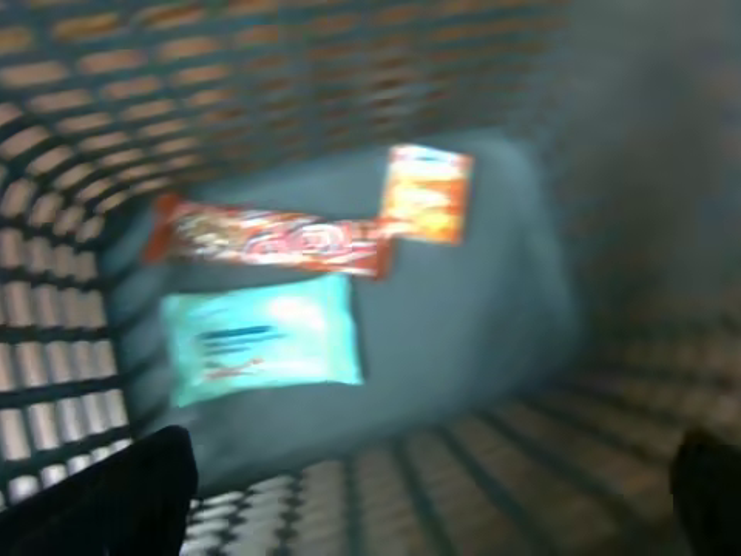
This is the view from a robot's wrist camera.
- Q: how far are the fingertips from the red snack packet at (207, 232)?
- 0.349 m.
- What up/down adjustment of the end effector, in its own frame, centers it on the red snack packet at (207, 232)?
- 0.067 m down.
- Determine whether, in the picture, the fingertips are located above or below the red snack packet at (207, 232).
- Below.
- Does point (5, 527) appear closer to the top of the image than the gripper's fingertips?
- No.
